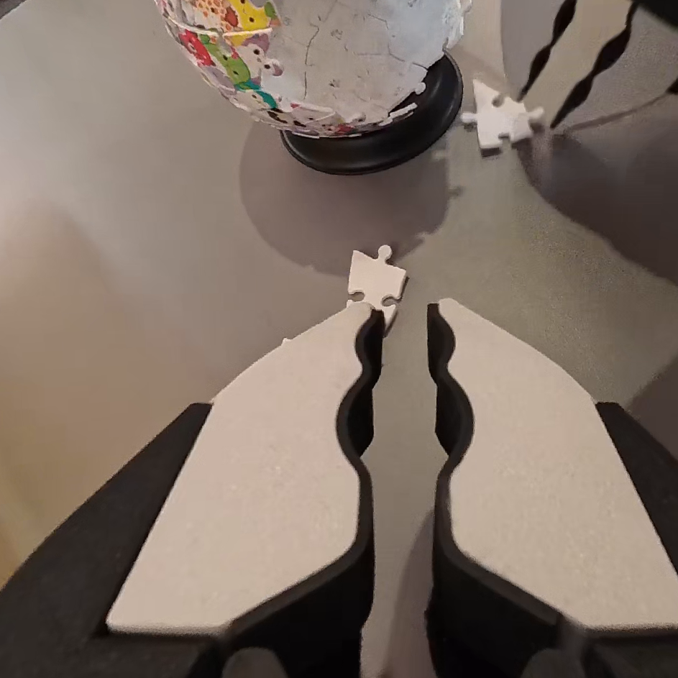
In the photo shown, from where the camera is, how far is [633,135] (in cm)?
23.1

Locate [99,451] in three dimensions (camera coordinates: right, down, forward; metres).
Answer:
(-0.091, 0.044, 0.241)

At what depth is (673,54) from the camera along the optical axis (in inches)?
6.94

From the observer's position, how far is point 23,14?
416mm

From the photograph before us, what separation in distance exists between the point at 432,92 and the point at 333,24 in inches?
3.09

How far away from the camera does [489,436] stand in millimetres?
85

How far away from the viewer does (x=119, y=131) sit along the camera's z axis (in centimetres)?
33.0

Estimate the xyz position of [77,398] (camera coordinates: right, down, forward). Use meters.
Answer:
(-0.105, 0.025, 0.256)

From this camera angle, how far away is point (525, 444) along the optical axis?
0.08m

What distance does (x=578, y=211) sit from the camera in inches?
8.77

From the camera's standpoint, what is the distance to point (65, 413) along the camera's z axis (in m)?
0.26

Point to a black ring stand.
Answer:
[372,140]
